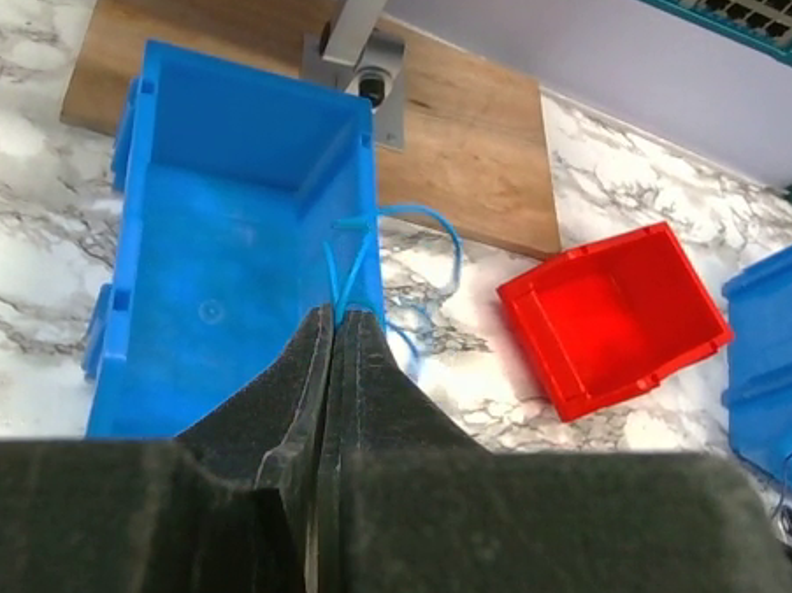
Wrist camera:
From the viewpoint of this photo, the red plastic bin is 649 mm away.
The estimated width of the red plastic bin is 121 mm.
